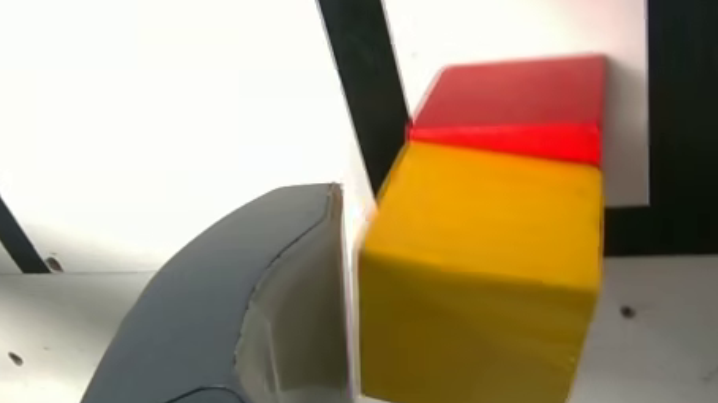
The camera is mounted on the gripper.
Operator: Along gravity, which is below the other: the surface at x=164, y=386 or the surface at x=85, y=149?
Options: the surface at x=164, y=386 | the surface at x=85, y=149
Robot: the surface at x=85, y=149
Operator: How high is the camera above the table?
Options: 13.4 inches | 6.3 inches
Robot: 6.3 inches
